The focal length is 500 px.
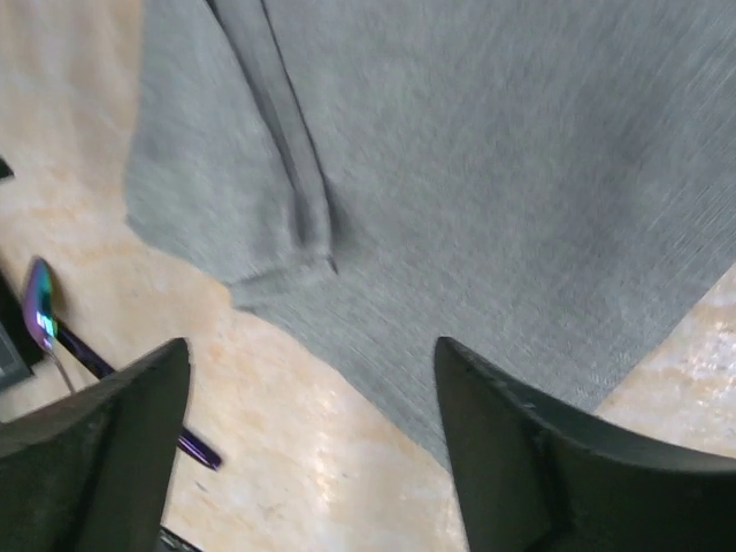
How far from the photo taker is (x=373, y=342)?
23.9 cm

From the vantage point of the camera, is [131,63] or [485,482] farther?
[131,63]

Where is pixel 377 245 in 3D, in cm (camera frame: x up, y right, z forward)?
(1.3, 0.4, 21.8)

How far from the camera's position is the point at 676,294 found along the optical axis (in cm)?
17.4

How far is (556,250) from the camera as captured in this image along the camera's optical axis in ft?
0.611

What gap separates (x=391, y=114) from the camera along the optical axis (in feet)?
0.639

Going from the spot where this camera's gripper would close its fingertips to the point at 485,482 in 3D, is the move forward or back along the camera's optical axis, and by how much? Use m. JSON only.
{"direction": "back", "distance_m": 0.037}

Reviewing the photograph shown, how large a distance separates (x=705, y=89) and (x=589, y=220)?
0.160 feet

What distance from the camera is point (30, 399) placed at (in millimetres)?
453

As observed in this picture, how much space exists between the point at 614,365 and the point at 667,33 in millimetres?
111

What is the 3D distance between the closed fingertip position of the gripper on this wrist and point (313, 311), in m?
0.100

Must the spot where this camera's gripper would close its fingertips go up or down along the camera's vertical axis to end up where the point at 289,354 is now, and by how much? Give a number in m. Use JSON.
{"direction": "down", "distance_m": 0.021}

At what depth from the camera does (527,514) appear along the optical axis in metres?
0.089

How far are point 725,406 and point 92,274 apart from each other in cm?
35.2

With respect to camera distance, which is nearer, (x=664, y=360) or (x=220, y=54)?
(x=664, y=360)

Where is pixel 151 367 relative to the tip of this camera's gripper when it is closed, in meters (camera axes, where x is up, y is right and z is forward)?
(0.000, -0.034, -0.036)

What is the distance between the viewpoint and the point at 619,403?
197 mm

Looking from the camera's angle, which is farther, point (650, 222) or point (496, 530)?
point (650, 222)

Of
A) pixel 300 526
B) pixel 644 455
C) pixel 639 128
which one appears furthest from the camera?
pixel 300 526

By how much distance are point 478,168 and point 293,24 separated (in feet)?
0.311

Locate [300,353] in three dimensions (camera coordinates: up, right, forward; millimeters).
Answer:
(-42, -37, 265)

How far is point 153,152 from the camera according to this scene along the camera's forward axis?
0.258m

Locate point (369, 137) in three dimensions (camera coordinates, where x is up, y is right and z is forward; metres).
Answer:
(0.056, 0.000, 0.202)

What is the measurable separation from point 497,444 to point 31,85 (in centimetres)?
33.4

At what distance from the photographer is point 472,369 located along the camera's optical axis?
12.1 cm

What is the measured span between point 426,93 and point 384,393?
0.140m

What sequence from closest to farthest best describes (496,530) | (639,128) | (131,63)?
(496,530) < (639,128) < (131,63)
